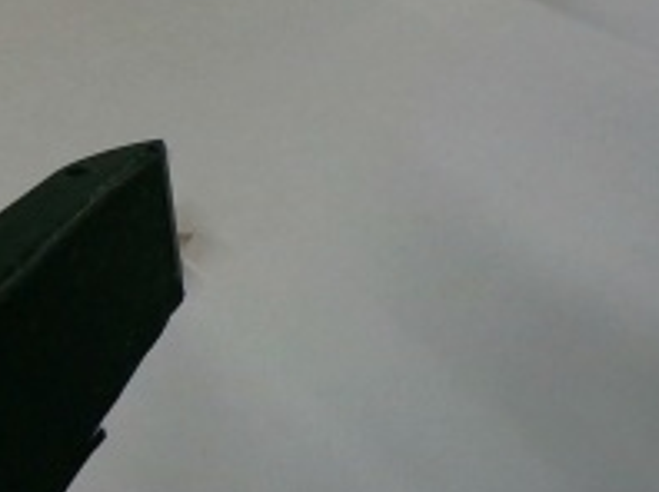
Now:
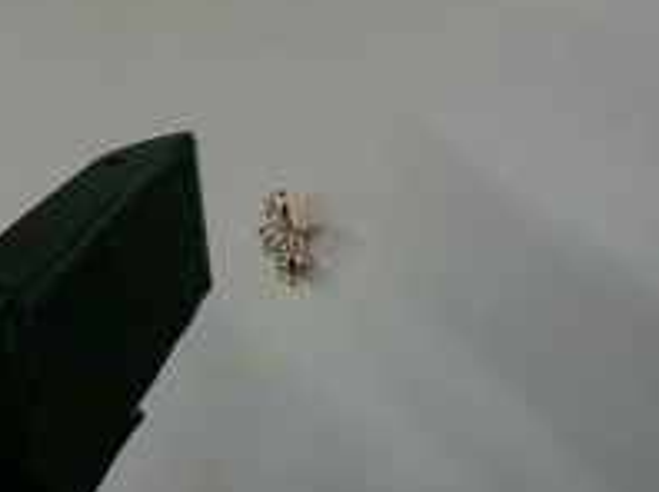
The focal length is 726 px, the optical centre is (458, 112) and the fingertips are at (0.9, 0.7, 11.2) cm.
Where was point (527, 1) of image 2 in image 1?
[398, 22]
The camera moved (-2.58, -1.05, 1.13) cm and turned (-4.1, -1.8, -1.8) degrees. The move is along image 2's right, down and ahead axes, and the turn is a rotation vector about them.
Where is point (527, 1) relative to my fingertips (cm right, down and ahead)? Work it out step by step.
Same point in image 1: (398, 22)
Lens distortion: small
Corrected for the turn = (398, 22) rotated by (4.1, 1.8, 1.8) degrees = (424, -33)
Parallax in x = 424 - 527 = -103 px
Pixels from centre = 424 - 458 = -34 px
Depth = (focal length * move right - pixels from centre * move ahead) / parallax = (726 * (-2.58) - (-34) * 1.13) / (-103) = (-1873.08 - (-38.42)) / (-103) = -1834.66 / (-103) = 17.8 cm
Right of the camera = (x - centre x) * depth / focal length = (527 - 458) * 17.8 / 726 = 1.7 cm
Down from the camera = (y - centre y) * depth / focal length = (1 - 112) * 17.8 / 726 = -2.7 cm
Offset = (right, down, depth) - fingertips = (1.7, -2.7, 17.8) - (0.9, 0.7, 11.2) = (0.8, -3.4, 6.6) cm
Between the fingers? no
